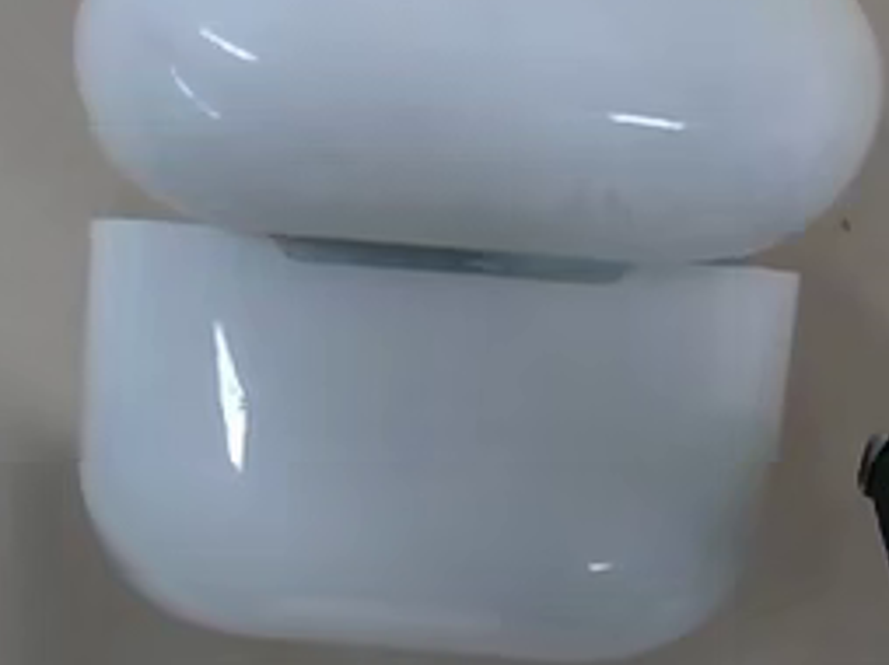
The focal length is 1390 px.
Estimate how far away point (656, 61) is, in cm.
8.2
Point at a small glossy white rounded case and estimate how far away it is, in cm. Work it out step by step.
Pixel: (446, 404)
Edges: (93, 253), (794, 306)
Apparent size = sqrt((794 - 93)^2 + (306 - 253)^2) = 703 px
Real size: about 4.9 cm
Distance = focal length * real size / apparent size = 1390 * 4.9 / 703 = 9.7 cm
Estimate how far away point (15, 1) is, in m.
0.110
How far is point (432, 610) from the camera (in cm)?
9.9
